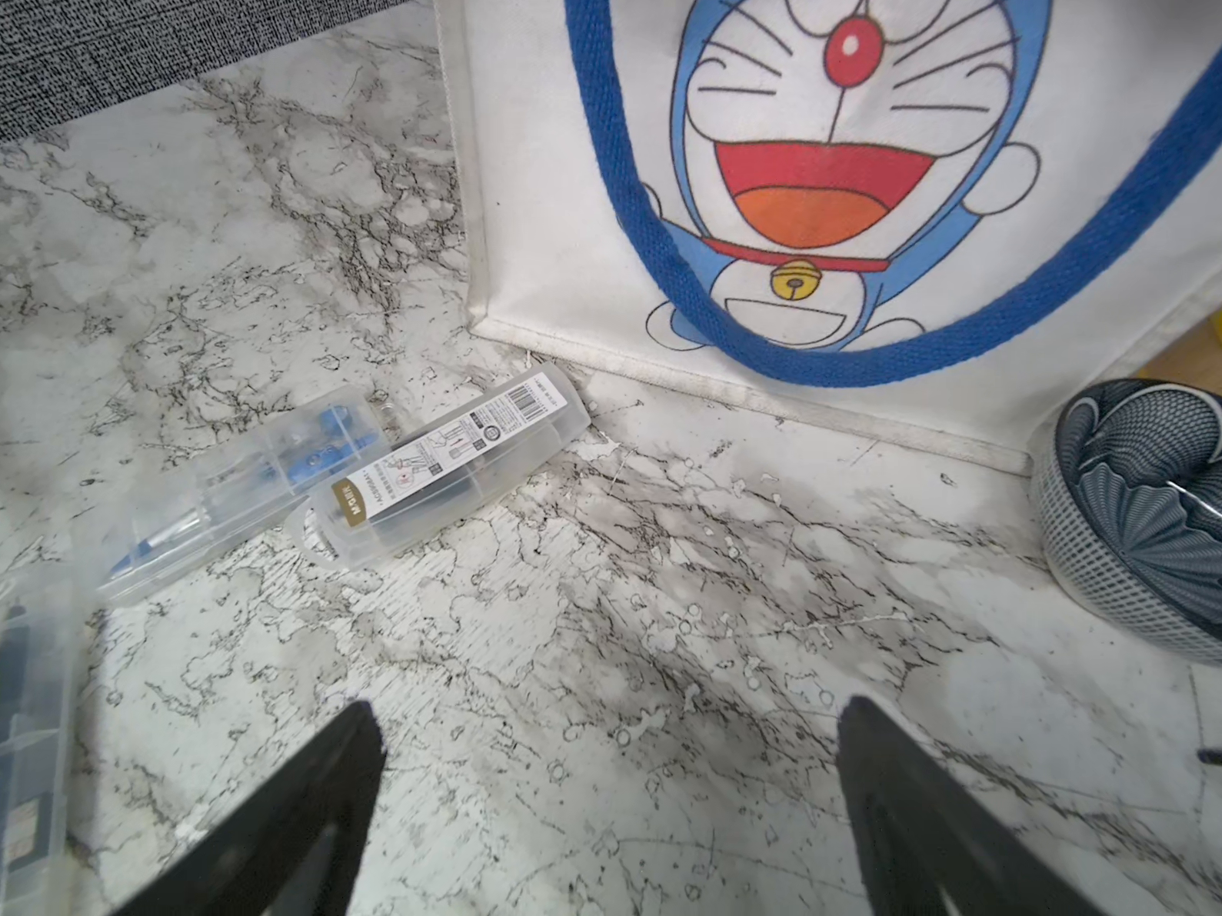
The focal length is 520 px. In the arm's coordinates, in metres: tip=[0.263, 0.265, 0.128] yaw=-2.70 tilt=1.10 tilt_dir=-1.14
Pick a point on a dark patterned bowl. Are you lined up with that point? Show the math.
Dark patterned bowl: at (1207, 529)
Where the gripper would land if lowered straight down: (600, 795)
Offset right in the picture ≈ 0.264 m
Offset up in the picture ≈ 0.093 m
Picture right, in the arm's axes = (cos(yaw), sin(yaw)) = (cos(-2.70), sin(-2.70)) = (-0.904, -0.427)
Picture up, in the arm's axes = (-sin(yaw), cos(yaw)) = (0.427, -0.904)
Move = offset right × picture right + offset up × picture up = 0.264 × (-0.904, -0.427) + 0.093 × (0.427, -0.904) = (-0.199, -0.197) m
New position = tip + move = (0.263, 0.265) + (-0.199, -0.197) = (0.064, 0.068) m
Length of the move = √((-0.199)² + (-0.197)²) = 0.280 m
Lined up (within 0.02 m)? 0.280 ≥ 0.02, so no
